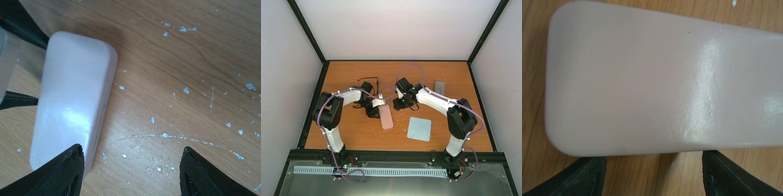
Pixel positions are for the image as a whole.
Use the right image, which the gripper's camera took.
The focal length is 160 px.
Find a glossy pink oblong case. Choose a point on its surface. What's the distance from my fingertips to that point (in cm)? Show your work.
Where the fingertips would meet: pixel (653, 156), depth ≈ 9.5 cm
Glossy pink oblong case: pixel (644, 81), depth ≈ 7.2 cm
Forward = object depth − fingertip depth = 7.2 − 9.5 = -2.3 cm
Right of the fingertips ≈ -0.4 cm
Down from the fingertips ≈ -4.2 cm
Distance = √(forward² + right² + down²) = √((-2.3)² + (-0.4)² + (-4.2)²) = 4.8 cm
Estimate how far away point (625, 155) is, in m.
0.071
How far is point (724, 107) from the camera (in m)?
0.082
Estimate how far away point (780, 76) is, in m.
0.092
